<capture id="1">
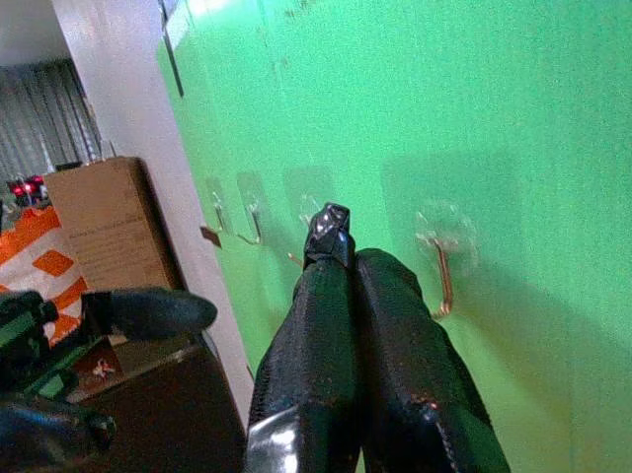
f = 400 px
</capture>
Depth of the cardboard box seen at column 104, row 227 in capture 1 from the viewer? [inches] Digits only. 32.9
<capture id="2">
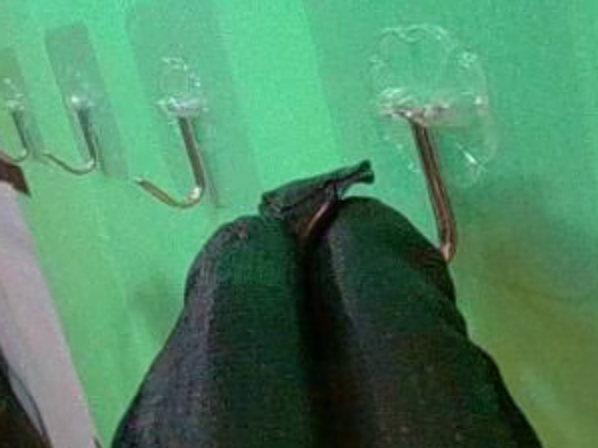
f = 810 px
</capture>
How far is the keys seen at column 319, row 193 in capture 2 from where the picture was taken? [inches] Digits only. 4.2
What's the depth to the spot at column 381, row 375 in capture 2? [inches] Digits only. 2.7
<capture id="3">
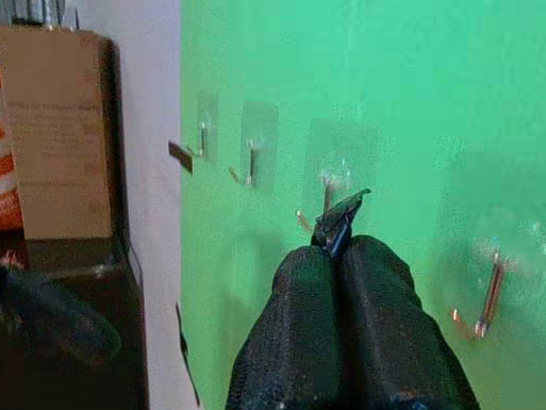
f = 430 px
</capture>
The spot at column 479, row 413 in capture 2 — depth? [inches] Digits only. 2.6
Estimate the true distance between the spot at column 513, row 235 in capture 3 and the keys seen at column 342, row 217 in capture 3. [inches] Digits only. 2.2
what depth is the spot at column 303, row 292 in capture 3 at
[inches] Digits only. 2.9
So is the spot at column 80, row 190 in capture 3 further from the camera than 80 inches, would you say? no
